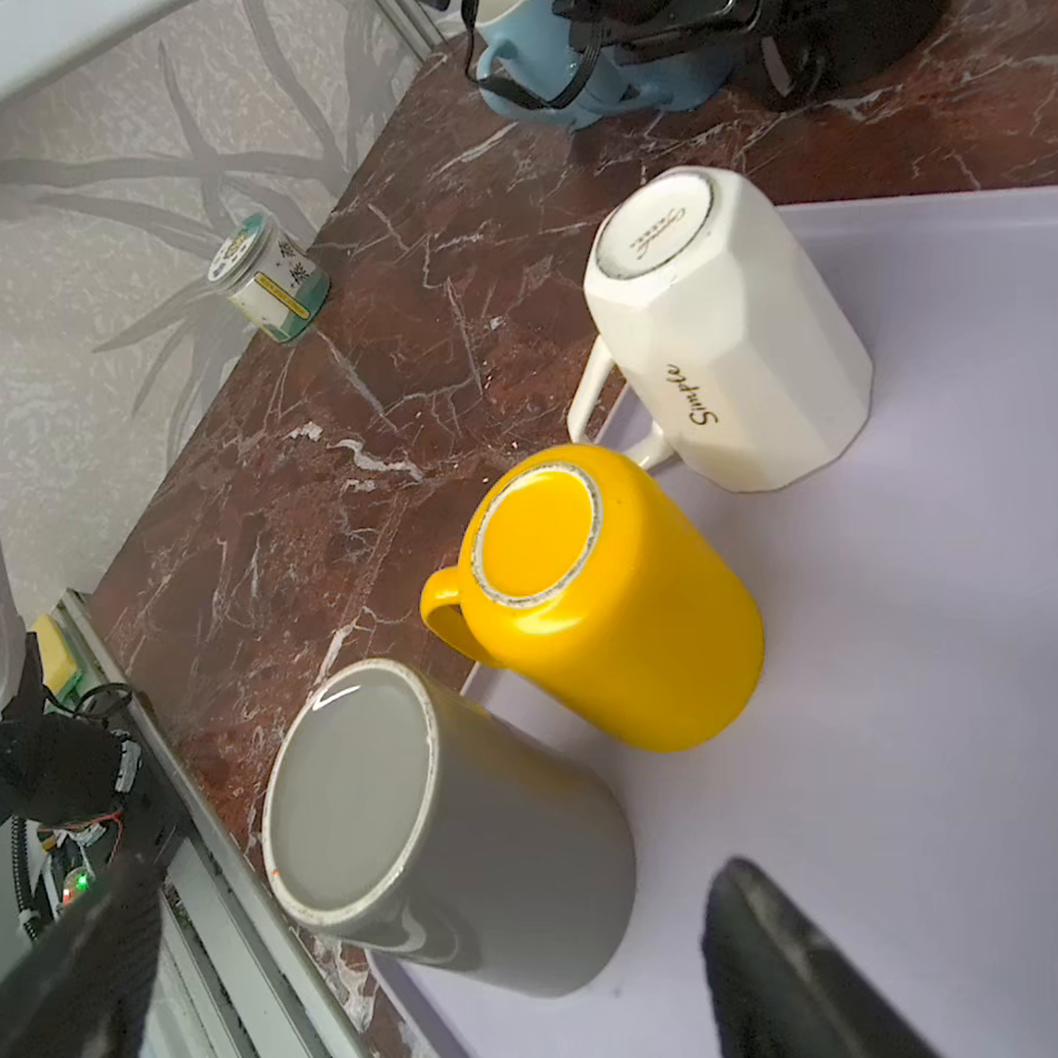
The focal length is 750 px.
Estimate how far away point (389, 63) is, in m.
0.917
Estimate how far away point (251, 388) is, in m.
0.742
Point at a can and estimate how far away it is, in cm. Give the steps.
Position in the image: (266, 272)
Edge pixels: (242, 310), (299, 248)
Size in pixels = √((299 − 242)² + (310 − 248)²) = 84 px
Physical size ≈ 7.6 cm
Depth = focal length × physical size ÷ size in pixels = 750 × 7.6 ÷ 84 = 67.9 cm
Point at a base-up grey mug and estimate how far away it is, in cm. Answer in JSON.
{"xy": [443, 841], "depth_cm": 21.1}
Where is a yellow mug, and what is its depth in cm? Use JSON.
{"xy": [592, 597], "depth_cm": 23.1}
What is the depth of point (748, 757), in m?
0.270
